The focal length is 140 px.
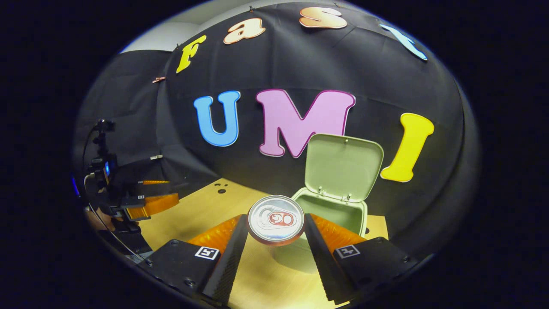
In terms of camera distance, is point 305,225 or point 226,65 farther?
point 226,65

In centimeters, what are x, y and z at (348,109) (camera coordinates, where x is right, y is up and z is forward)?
(23.1, 17.5, 36.2)

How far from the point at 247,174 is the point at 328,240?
0.685 meters

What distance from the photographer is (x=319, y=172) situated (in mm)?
364

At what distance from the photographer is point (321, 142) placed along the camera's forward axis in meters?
0.323

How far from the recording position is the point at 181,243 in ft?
0.199

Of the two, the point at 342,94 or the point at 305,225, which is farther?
the point at 342,94

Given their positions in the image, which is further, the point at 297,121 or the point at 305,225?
the point at 297,121

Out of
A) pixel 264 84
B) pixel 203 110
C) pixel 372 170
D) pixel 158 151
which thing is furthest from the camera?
pixel 158 151

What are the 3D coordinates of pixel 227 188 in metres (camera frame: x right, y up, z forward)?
(-0.303, -0.216, 0.826)

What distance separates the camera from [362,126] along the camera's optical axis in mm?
365

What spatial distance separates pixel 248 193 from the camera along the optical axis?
2.604 ft

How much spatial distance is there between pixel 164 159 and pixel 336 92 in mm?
1125

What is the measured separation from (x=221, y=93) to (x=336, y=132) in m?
0.519

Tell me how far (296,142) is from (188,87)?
2.273 feet

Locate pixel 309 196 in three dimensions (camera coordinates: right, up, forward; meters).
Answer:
(0.106, -0.130, 0.393)

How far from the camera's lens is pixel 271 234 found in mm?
111

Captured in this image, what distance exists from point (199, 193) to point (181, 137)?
46.4 centimetres

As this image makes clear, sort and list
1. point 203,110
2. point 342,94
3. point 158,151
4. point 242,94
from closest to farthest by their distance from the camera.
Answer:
point 342,94 → point 242,94 → point 203,110 → point 158,151

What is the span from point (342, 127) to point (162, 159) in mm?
1131

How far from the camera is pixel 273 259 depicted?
1.208 feet

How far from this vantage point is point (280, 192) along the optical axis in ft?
2.343

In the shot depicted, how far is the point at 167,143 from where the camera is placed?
0.775 m
